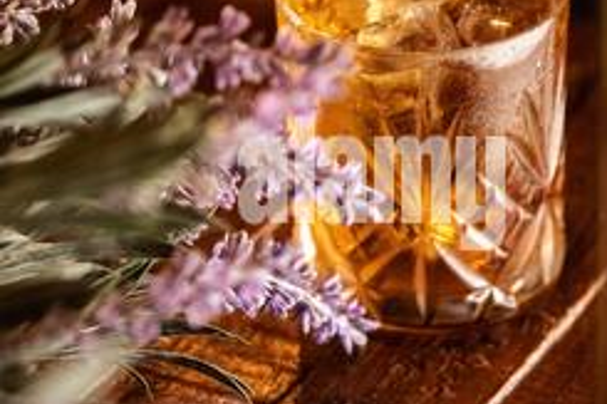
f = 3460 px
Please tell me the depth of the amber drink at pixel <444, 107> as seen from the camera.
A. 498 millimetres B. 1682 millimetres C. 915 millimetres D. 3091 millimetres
C.
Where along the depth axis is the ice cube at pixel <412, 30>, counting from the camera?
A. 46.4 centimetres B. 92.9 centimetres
B.
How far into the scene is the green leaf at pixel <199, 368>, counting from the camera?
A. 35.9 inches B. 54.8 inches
A.
